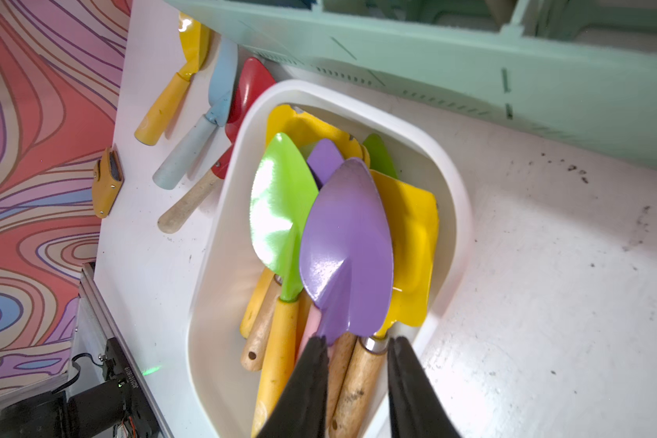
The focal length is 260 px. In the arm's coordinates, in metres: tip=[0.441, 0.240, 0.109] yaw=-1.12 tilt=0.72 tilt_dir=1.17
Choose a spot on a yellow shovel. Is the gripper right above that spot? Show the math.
Yellow shovel: pixel (194, 33)
Spot straight below the gripper: (423, 300)
Offset right in the picture ≈ -0.274 m
Offset up in the picture ≈ 0.249 m
Picture right, in the arm's axes = (cos(yaw), sin(yaw)) = (cos(-1.12), sin(-1.12)) = (0.436, -0.900)
Picture up, in the arm's axes = (-sin(yaw), cos(yaw)) = (0.900, 0.436)
Move = offset right × picture right + offset up × picture up = -0.274 × (0.436, -0.900) + 0.249 × (0.900, 0.436) = (0.105, 0.355) m
New position = tip + move = (0.441, 0.240) + (0.105, 0.355) = (0.546, 0.595) m
Length of the move = √(0.105² + 0.355²) = 0.370 m
Lined up (within 0.02 m)? 0.370 ≥ 0.02, so no
